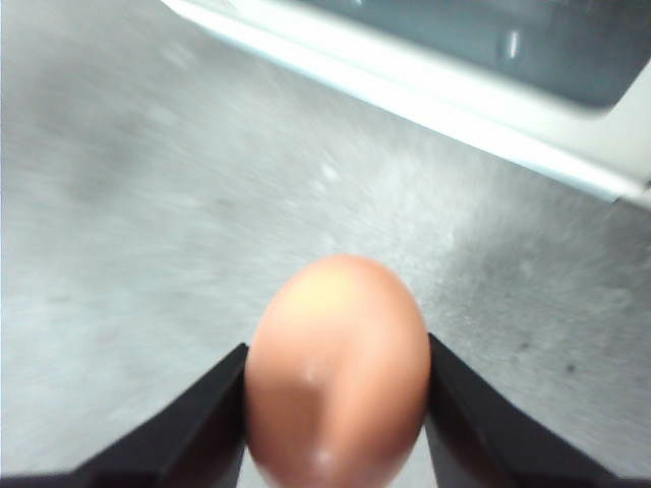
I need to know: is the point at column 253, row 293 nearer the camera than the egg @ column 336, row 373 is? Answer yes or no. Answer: No.
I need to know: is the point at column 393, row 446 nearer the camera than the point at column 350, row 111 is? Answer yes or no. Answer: Yes.
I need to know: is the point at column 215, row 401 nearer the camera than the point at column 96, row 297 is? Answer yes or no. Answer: Yes.
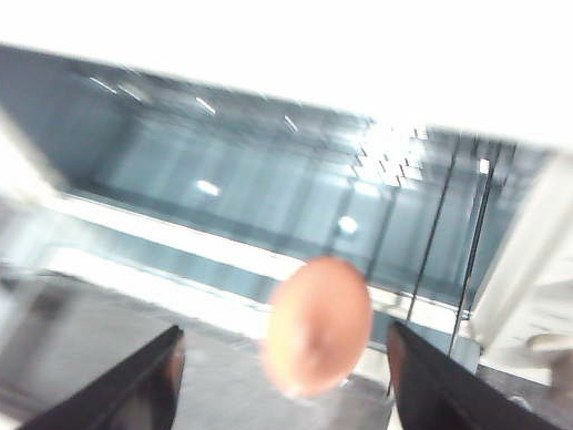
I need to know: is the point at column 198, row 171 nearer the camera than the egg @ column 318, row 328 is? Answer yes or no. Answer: No.
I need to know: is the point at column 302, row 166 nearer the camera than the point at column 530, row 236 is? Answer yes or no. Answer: No.
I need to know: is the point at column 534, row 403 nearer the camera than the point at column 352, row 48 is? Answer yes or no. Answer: No.
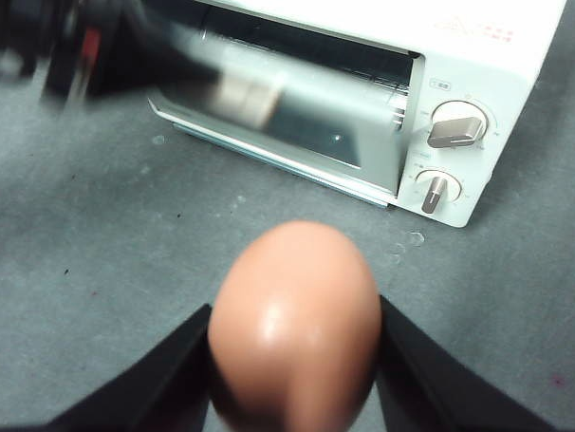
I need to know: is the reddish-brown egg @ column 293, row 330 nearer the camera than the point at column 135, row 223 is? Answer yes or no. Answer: Yes.
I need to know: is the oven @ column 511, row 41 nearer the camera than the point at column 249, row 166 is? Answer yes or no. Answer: Yes.
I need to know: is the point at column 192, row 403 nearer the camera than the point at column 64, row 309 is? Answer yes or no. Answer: Yes.
